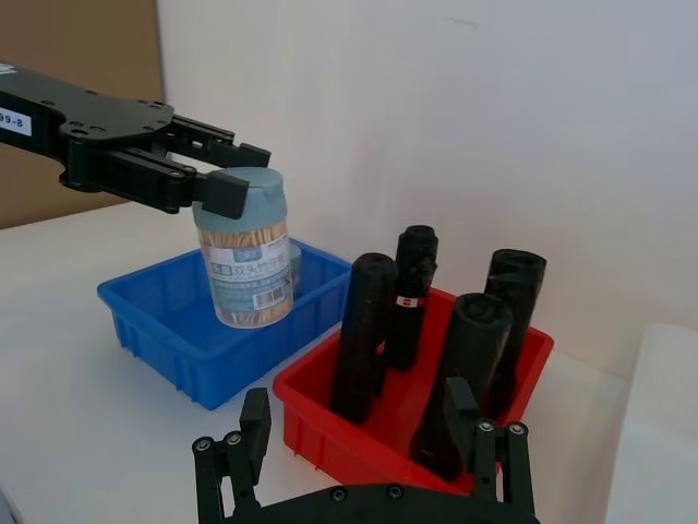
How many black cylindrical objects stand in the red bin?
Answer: There are four black cylindrical objects in the red bin.
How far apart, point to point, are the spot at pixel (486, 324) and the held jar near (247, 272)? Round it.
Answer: Approximately 6 inches.
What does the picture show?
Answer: A black robot gripper holds a jar of thin wooden sticks over a blue bin, beside a red bin of dark cylindrical objects on a white surface.
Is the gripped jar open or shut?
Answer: The jar is shut with its lid on.
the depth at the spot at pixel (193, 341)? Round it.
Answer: It's about 19 inches away.
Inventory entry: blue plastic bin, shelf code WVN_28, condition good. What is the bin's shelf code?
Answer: WVN_28
